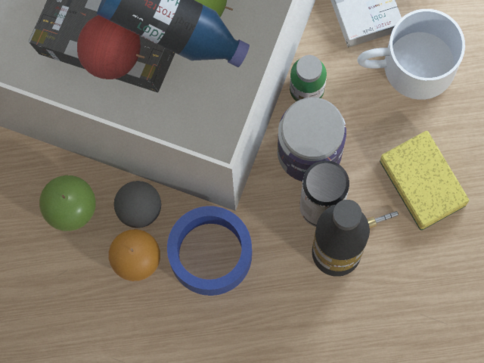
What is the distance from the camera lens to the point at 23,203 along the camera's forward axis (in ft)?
5.912

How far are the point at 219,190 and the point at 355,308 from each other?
221 mm

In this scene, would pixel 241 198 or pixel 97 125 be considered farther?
pixel 241 198

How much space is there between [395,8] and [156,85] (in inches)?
12.21

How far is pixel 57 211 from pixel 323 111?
1.093ft

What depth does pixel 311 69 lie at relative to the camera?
5.720ft

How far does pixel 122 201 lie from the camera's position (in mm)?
1748

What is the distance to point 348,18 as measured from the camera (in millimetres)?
1817

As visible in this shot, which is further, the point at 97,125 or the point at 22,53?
the point at 22,53

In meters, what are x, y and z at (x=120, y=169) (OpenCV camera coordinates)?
(-0.148, -0.015, 1.806)

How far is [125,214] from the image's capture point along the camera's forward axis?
1.749 meters

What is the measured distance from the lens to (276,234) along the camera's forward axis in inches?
70.46

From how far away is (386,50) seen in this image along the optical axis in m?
1.765

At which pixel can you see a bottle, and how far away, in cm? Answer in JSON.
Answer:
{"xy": [308, 78], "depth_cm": 174.1}

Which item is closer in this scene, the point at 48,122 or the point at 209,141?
the point at 48,122

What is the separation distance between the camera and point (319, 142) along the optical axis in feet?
5.559

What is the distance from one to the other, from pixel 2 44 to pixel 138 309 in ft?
1.231

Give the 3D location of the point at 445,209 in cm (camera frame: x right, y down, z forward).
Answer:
(24.2, 3.4, 176.5)
